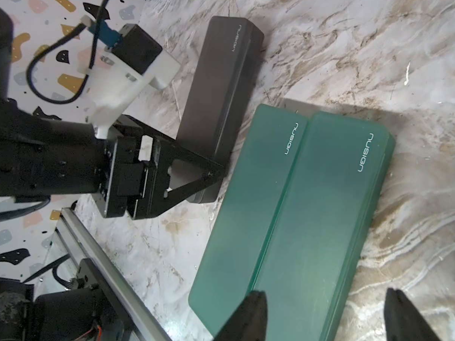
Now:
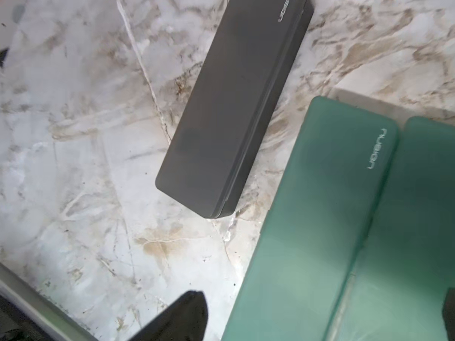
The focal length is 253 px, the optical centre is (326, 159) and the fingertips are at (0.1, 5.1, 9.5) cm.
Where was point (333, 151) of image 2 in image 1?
[265, 144]
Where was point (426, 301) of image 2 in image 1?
[313, 256]
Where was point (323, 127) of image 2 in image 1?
[260, 128]
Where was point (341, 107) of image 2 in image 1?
[273, 110]
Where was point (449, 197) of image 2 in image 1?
[334, 172]
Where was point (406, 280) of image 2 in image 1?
[302, 240]
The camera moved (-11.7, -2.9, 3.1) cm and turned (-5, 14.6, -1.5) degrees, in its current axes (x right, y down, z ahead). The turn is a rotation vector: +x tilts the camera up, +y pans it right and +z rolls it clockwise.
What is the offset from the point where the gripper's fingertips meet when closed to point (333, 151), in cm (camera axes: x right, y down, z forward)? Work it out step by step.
In image 1: (265, 144)
Lens distortion: small
With the camera's turn undone = (265, 144) rotated by (5, -14.6, 1.5) degrees = (190, 116)
Disparity in x = 190 − 333 = -143 px
Pixels from centre = 190 − 326 = -136 px
Depth = (focal length × move right − pixels from centre × move ahead) / disparity = (253 × (-11.7) − (-136) × 3.1) / (-143) = (-2960.1 − (-421.6)) / (-143) = -2538.5 / (-143) = 17.8 cm
Right of the camera = (x − centre x) × depth / focal length = (333 − 326) × 17.8 / 253 = 0.5 cm
Down from the camera = (y − centre y) × depth / focal length = (151 − 159) × 17.8 / 253 = -0.6 cm
Offset = (right, down, depth) − fingertips = (0.5, -0.6, 17.8) − (0.1, 5.1, 9.5) = (0.4, -5.7, 8.3) cm
Between the fingers? no
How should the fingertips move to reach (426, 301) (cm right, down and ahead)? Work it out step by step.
In image 1: (313, 256)
Lens distortion: small
With the camera's turn undone = (313, 256) rotated by (5, -14.6, 1.5) degrees = (245, 234)
Disparity in x = 245 − 426 = -181 px
Pixels from centre = 245 − 326 = -81 px
Depth = (focal length × move right − pixels from centre × move ahead) / disparity = (253 × (-11.7) − (-81) × 3.1) / (-181) = (-2960.1 − (-251.1)) / (-181) = -2709 / (-181) = 15.0 cm
Right of the camera ≈ 5.9 cm
Down from the camera ≈ 7.9 cm
Offset = (right, down, depth) − fingertips = (5.9, 7.9, 15.0) − (0.1, 5.1, 9.5) = (5.8, 2.8, 5.5) cm
Between the fingers? no
